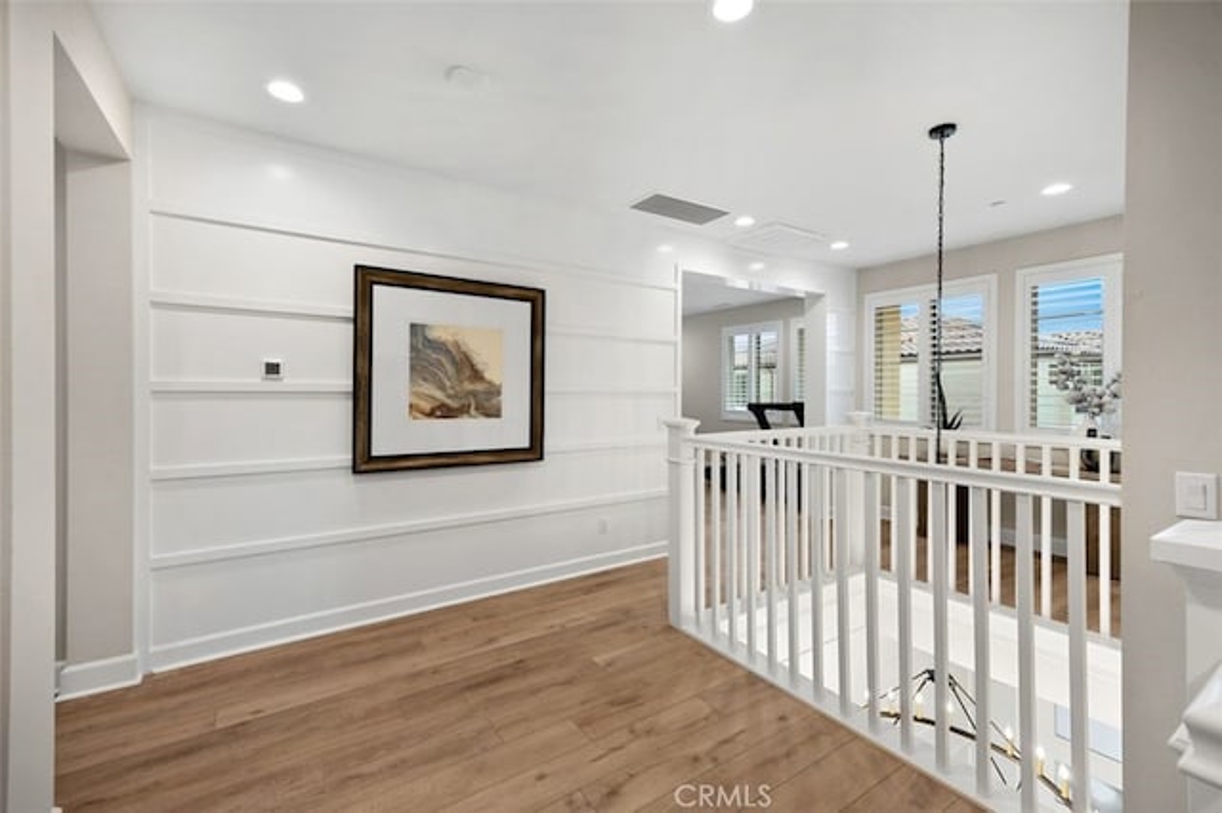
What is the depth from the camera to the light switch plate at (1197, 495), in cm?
127.4
